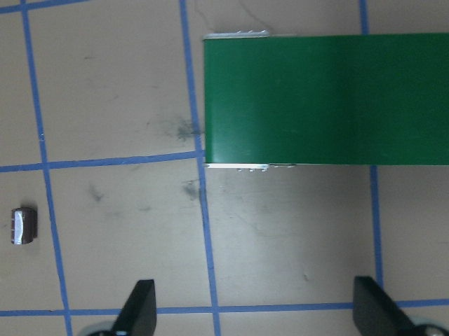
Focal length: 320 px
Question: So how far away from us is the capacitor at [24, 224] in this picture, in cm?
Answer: 48.8 centimetres

